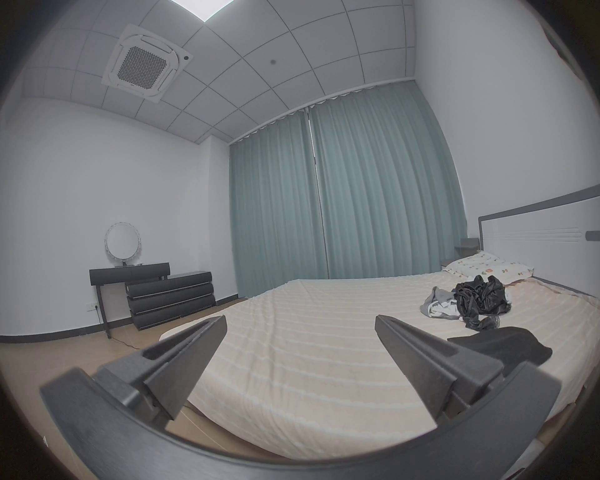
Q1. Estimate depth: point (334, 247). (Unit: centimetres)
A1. 191.5

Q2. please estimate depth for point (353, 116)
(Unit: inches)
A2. 68.7

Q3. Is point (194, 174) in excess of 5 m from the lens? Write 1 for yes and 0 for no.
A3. 0

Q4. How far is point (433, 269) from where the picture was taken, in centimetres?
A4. 145.8

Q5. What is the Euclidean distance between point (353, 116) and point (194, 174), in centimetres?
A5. 265.7

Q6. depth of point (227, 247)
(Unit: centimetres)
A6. 254.9

